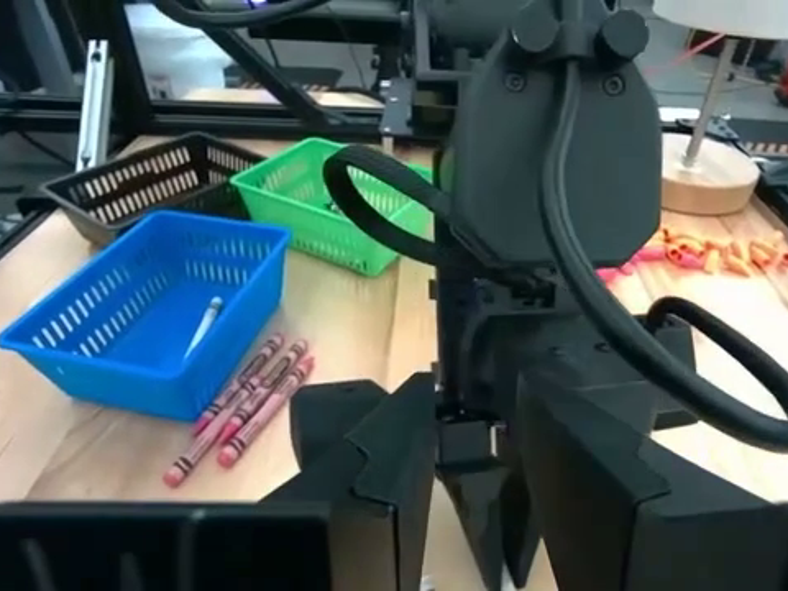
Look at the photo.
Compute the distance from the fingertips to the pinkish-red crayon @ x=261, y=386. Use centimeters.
25.9
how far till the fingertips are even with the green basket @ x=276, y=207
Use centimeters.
33.2
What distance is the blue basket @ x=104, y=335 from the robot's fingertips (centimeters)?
33.9
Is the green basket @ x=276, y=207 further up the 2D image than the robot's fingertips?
yes
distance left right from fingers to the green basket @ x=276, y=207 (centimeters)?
left: 13.7
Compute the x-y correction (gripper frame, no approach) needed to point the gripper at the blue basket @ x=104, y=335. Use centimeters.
left: 23.2 and down: 9.3
